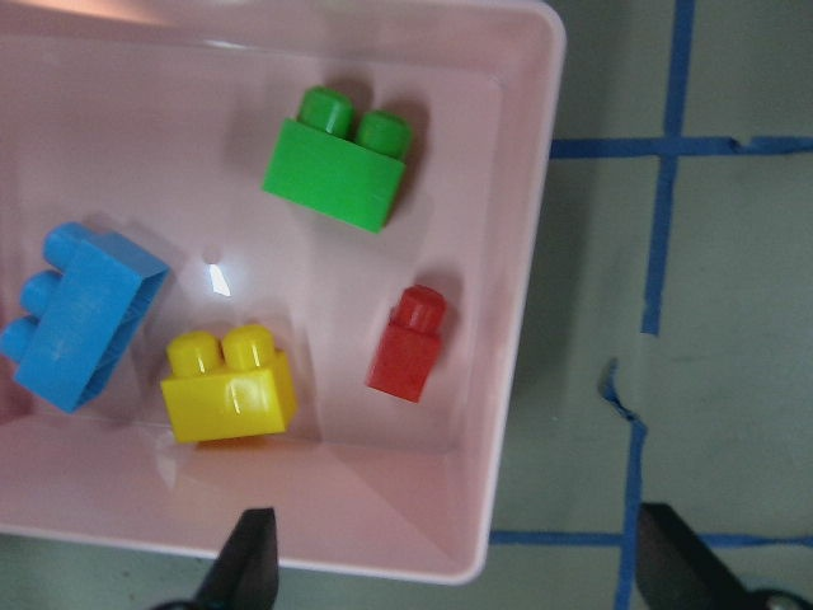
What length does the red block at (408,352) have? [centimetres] Approx. 6.1 centimetres
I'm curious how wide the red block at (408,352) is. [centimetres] Approx. 3.1 centimetres
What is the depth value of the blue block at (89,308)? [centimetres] Approx. 30.8 centimetres
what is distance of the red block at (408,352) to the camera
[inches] Approx. 12.3 inches
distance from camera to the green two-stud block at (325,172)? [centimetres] Approx. 29.1 centimetres
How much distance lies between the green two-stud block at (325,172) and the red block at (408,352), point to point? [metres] Approx. 0.102 metres
